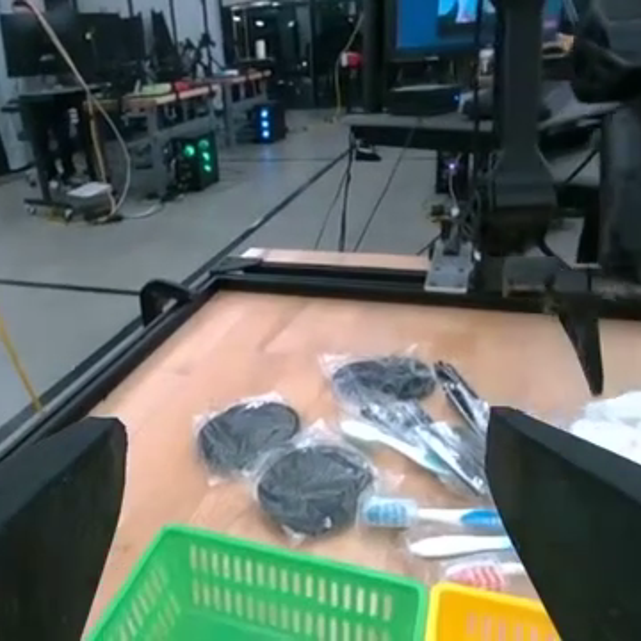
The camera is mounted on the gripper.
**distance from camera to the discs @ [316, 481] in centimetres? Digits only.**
42.4

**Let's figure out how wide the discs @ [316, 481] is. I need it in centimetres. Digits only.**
7.8

